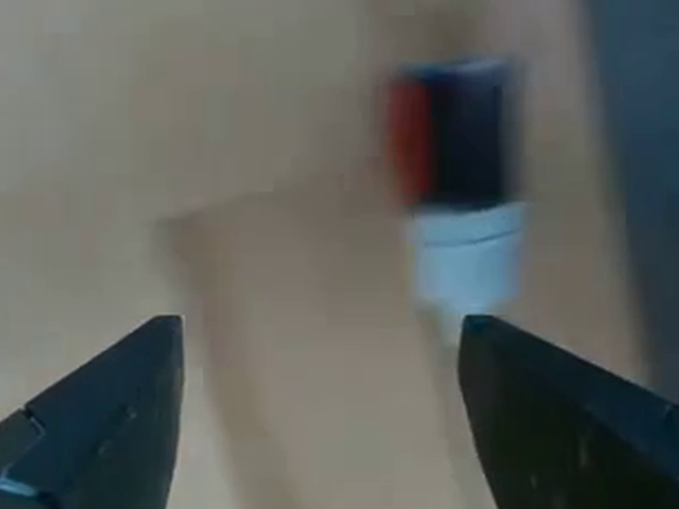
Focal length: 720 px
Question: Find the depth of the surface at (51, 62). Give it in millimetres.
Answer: 118 millimetres

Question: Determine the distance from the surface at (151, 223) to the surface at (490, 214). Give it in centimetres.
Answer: 6.0 centimetres

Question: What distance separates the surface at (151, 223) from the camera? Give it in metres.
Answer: 0.128 metres

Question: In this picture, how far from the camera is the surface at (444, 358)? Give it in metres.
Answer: 0.147 metres

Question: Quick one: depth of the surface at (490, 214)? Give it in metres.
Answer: 0.127 metres

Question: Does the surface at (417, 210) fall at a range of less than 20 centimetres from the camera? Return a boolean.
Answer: True

